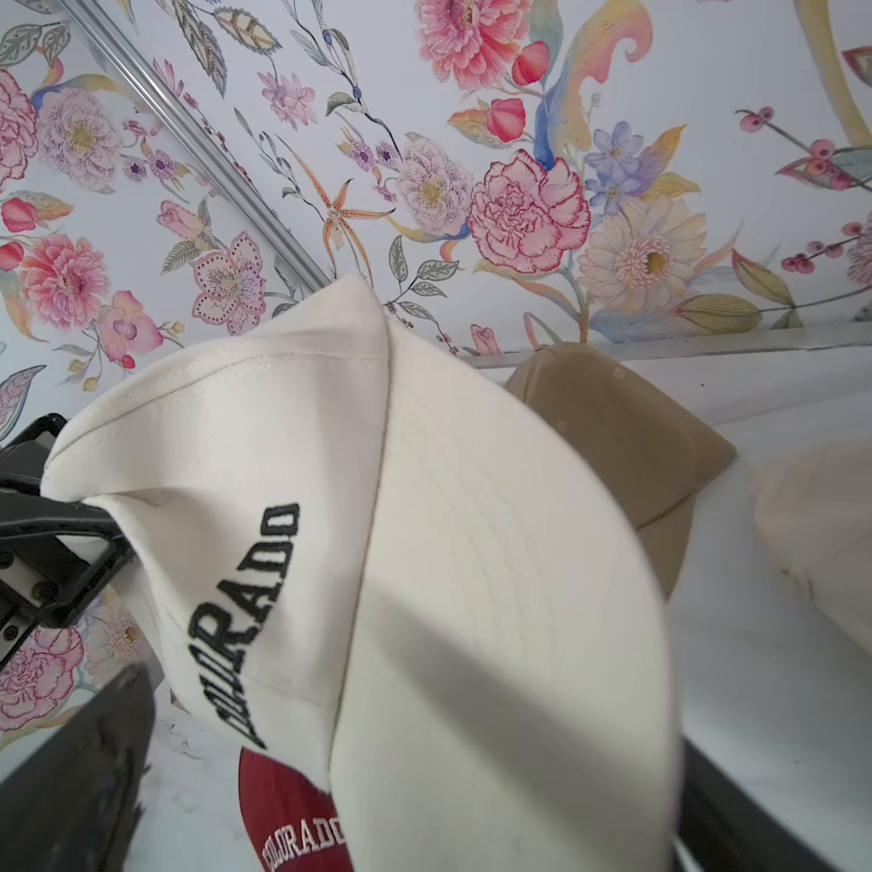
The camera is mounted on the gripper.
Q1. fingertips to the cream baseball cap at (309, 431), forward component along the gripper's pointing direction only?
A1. The cream baseball cap at (309, 431) is 0.05 meters ahead.

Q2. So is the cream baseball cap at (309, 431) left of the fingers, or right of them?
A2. left

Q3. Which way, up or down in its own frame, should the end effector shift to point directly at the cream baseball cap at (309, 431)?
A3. For pointing at the cream baseball cap at (309, 431), the required vertical shift in the tool frame is up.

